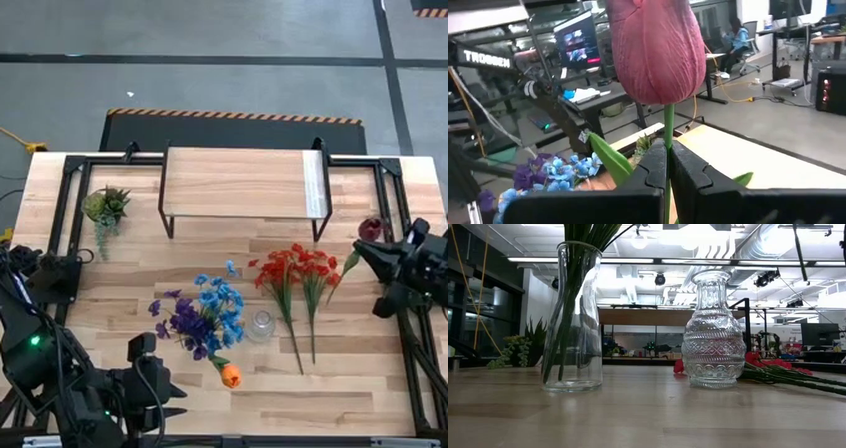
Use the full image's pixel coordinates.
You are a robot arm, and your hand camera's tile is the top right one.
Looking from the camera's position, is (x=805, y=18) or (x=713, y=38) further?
(x=713, y=38)

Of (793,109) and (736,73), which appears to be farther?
(736,73)

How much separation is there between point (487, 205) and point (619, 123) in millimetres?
3163

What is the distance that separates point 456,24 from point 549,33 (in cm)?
108.9

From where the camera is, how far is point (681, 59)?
0.08 m

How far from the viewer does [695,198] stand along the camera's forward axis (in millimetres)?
61

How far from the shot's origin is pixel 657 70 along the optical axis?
0.08 metres

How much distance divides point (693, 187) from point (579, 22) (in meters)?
1.41

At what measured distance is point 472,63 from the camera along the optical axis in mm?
424

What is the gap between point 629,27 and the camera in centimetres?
8.1

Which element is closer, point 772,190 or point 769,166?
point 772,190

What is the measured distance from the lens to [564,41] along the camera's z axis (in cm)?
144.7

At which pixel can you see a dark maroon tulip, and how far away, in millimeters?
[656, 50], 80 millimeters

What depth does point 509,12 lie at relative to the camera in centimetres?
284.6

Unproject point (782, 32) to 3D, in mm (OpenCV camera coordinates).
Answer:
(2053, -1250, 3133)

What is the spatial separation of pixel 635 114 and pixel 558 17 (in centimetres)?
202.9

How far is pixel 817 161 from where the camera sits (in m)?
1.84

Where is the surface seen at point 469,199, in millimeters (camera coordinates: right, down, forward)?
(-540, 257, 598)
